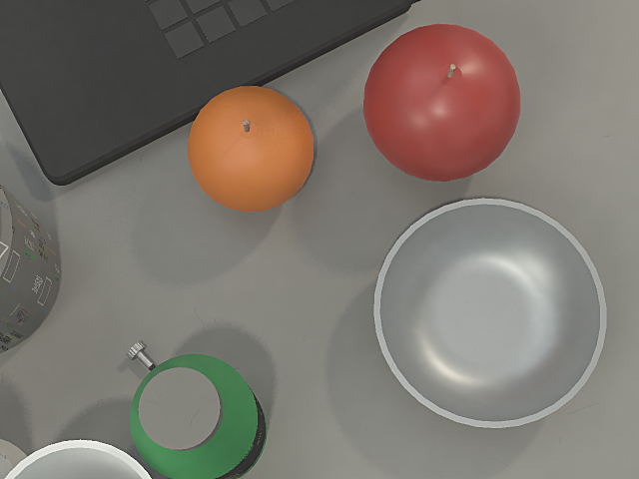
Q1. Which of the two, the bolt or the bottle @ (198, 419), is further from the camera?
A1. The bolt

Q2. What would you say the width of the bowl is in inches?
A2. 4.4 inches

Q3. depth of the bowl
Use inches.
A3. 21.0 inches

